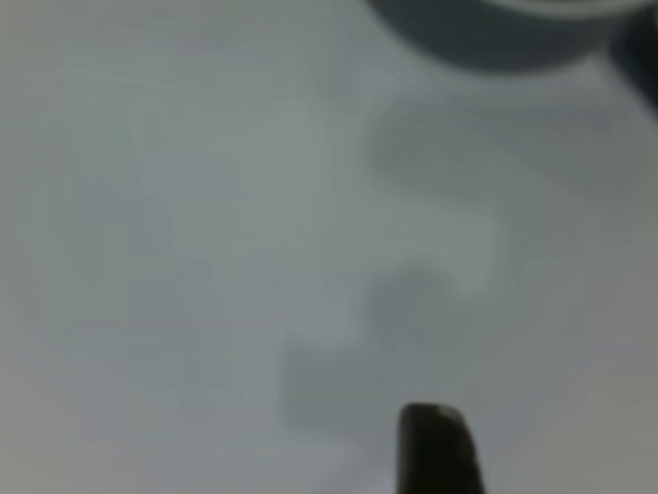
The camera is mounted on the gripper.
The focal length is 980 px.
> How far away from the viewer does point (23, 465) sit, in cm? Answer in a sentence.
Point (23, 465) lies at roughly 28.9 cm from the camera.
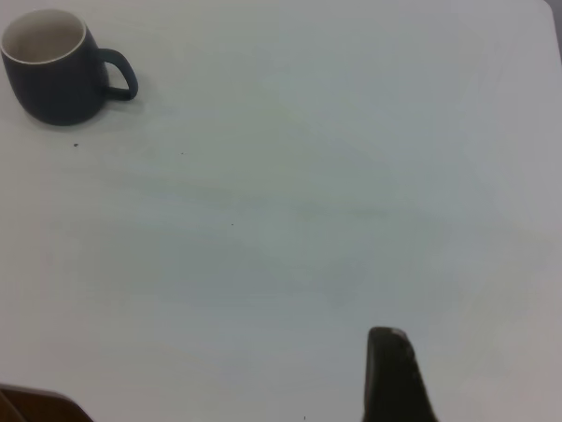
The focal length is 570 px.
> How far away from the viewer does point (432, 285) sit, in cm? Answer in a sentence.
Point (432, 285) lies at roughly 50.5 cm from the camera.
